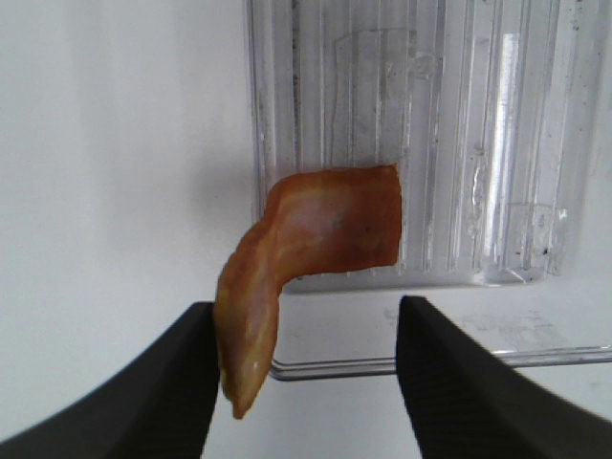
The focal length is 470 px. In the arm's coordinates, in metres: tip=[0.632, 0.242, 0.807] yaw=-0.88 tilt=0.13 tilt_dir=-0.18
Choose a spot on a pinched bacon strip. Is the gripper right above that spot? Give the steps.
Pinched bacon strip: pixel (330, 220)
Spot straight below the gripper: (285, 244)
Gap right in the image: about 0.019 m
Gap up in the image: about 0.007 m
Image right, in the arm's axes = (cos(yaw), sin(yaw)) = (cos(-0.88), sin(-0.88)) = (0.637, -0.771)
Image up, in the arm's axes = (-sin(yaw), cos(yaw)) = (0.771, 0.637)
Move = gap right * image right + gap up * image up = 0.019 * (0.637, -0.771) + 0.007 * (0.771, 0.637) = (0.017, -0.010) m
Goal = tip + move = (0.632, 0.242) + (0.017, -0.010) = (0.649, 0.232) m
Distance to move = sqrt(0.017^2 + (-0.010)^2) = 0.01972 m
Lined up (within 0.02 m)? 0.01972 < 0.02, so yes
